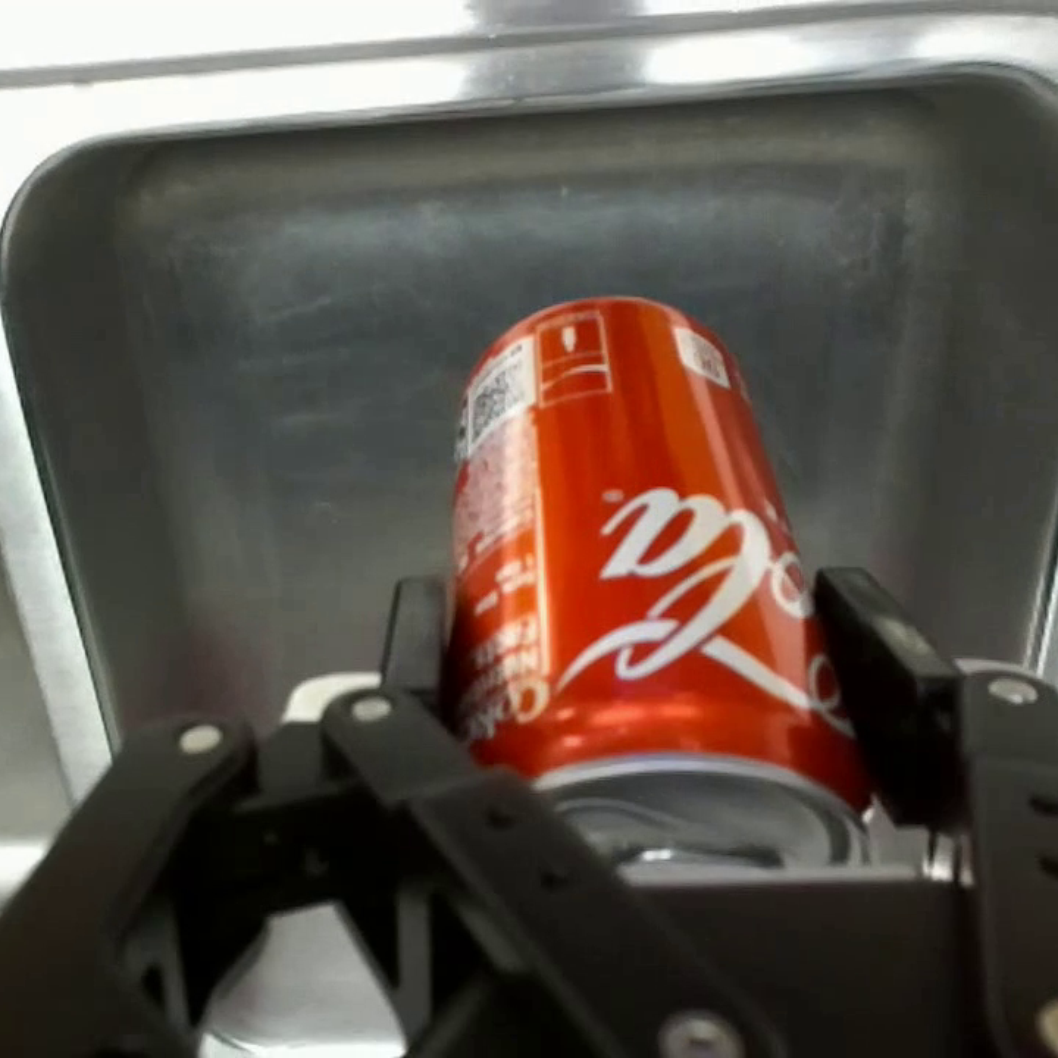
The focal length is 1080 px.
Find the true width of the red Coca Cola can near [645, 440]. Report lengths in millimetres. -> 48
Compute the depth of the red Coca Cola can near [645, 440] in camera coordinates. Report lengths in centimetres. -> 15
